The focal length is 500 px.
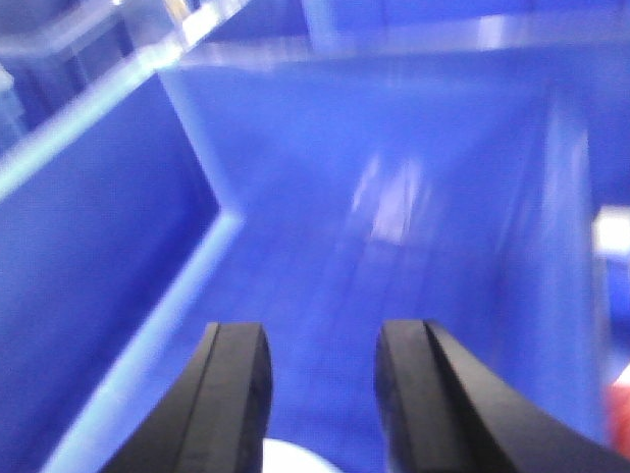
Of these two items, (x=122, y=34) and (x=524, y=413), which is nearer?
(x=524, y=413)

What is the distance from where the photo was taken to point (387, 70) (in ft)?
1.284

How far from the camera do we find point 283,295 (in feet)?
1.503

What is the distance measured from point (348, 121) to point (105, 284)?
249 mm

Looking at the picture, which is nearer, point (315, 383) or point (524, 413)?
point (524, 413)

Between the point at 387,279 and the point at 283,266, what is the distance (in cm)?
10.0

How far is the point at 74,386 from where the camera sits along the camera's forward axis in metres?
0.402

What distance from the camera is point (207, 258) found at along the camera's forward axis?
0.505 metres

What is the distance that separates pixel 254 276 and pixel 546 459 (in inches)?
16.60

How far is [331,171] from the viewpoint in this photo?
467 mm

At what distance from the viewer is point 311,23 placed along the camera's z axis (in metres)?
0.748

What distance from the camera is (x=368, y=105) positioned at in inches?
16.20

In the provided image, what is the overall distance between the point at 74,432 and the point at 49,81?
351 millimetres

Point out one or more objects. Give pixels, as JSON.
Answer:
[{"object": "plates", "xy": [289, 462]}]

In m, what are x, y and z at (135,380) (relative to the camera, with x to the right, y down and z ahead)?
(-0.144, 0.115, 0.408)

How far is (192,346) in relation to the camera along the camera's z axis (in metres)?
0.428

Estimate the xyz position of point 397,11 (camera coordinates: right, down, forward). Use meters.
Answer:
(0.114, -0.312, 0.692)

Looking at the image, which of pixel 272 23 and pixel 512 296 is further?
pixel 272 23
